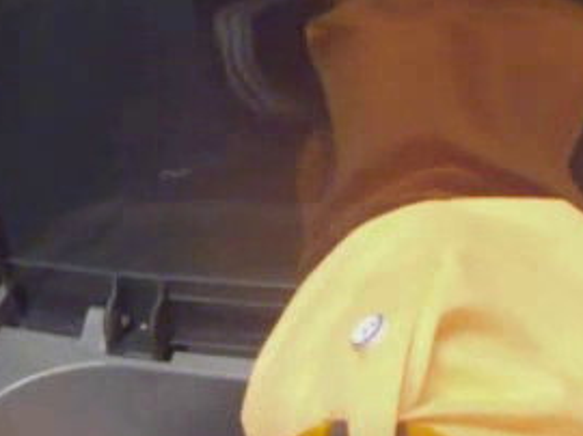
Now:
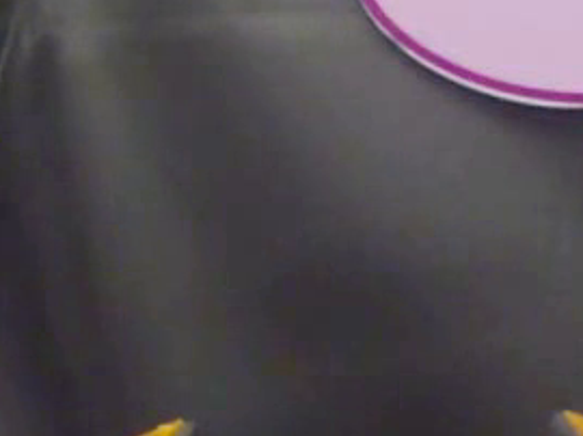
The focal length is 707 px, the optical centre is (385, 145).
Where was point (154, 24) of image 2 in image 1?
out of view
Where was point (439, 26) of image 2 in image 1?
out of view
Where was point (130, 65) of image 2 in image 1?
out of view
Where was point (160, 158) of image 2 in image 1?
out of view
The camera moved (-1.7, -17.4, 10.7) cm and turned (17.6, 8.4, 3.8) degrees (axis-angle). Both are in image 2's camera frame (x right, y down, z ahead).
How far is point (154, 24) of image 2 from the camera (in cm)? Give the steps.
Match in image 1: out of view, so can't triangulate
Depth by eye ≈ 31.0 cm
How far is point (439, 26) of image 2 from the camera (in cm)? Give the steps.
Match in image 1: out of view, so can't triangulate
Depth by eye ≈ 31.4 cm
